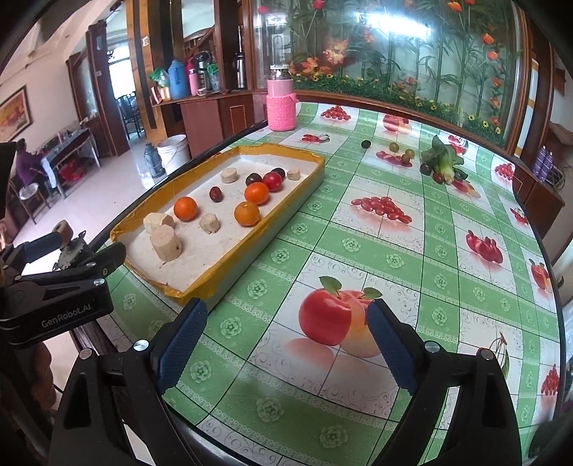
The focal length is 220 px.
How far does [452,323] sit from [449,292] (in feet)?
0.14

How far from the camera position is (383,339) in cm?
8.5

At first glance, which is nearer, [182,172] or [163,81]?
[182,172]

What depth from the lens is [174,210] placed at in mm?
284

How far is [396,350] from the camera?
7.3cm

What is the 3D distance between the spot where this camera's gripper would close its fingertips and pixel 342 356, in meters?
0.09

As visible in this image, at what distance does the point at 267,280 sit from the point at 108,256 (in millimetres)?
154

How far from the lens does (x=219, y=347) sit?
0.573 ft

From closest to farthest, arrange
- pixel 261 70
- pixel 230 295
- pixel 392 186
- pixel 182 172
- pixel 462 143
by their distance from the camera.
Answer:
pixel 230 295 < pixel 392 186 < pixel 182 172 < pixel 462 143 < pixel 261 70

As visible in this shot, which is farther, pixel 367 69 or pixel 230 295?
pixel 367 69

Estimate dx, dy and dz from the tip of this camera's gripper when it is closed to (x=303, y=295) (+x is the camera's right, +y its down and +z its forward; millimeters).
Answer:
(17, 19, 82)

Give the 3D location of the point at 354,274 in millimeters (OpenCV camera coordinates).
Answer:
(75, 38, 227)

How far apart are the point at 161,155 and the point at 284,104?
167.4 centimetres

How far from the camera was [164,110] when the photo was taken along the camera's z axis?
159.9cm

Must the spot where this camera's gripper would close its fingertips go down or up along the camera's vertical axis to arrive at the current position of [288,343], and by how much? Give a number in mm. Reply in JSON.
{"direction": "down", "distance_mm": 55}

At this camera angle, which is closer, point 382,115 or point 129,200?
point 382,115

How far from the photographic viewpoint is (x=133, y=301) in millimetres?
204

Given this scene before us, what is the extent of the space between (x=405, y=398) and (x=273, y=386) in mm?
117

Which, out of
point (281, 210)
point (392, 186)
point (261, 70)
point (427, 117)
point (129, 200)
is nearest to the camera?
point (281, 210)

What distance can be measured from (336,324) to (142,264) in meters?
0.24

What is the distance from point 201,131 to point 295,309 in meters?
1.71

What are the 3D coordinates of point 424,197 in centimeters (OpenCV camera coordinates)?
(24.6, -7.3, 32.6)

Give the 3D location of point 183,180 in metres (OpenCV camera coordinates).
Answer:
(-0.164, -0.095, 0.322)

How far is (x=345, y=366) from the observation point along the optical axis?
16.1cm

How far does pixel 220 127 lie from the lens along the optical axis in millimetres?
1395

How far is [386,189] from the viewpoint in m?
0.34

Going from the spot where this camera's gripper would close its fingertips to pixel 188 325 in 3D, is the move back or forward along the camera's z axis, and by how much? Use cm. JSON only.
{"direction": "back", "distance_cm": 4.3}
